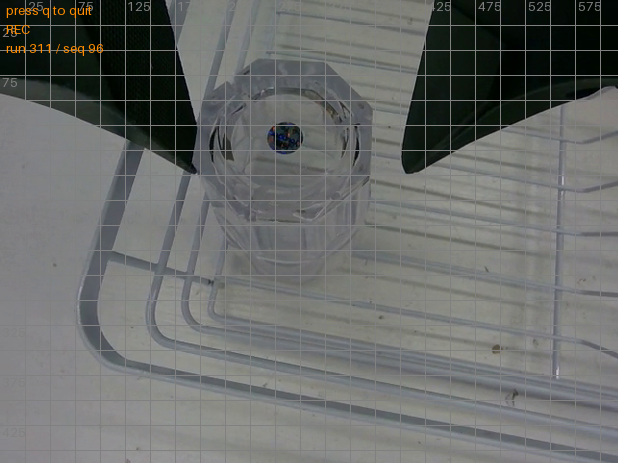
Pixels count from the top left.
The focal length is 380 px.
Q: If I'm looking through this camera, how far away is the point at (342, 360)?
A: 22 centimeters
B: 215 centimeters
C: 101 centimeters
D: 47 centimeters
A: A: 22 centimeters
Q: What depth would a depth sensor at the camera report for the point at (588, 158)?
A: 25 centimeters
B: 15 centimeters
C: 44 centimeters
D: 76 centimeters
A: A: 25 centimeters
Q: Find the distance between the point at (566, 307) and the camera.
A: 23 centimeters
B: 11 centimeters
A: A: 23 centimeters
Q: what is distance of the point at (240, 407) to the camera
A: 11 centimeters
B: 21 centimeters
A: B: 21 centimeters
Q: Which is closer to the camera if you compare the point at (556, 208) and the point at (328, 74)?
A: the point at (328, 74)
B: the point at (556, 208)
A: A: the point at (328, 74)
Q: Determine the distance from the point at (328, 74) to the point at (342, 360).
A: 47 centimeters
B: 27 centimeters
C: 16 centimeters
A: C: 16 centimeters
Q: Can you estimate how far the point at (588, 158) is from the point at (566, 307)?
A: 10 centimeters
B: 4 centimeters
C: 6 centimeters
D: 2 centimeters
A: A: 10 centimeters
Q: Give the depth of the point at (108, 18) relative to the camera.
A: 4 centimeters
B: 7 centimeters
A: B: 7 centimeters
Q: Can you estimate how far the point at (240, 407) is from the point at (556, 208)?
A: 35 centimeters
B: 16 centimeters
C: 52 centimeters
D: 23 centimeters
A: D: 23 centimeters
